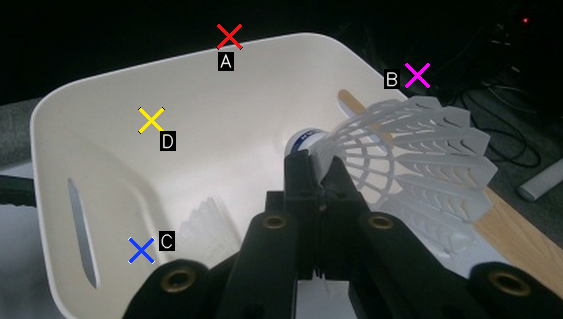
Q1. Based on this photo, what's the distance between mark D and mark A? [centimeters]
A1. In the real scene, mark D and mark A are separated by 109.7cm, point to point.

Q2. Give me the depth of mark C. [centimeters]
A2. Looking through the camera, mark C is about 27.8cm away.

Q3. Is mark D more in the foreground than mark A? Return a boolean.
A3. true

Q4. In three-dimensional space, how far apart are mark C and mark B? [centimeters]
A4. From mark C to mark B it is 145.7cm.

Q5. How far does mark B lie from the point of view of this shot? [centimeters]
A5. Mark B lies at roughly 140.4cm from the camera.

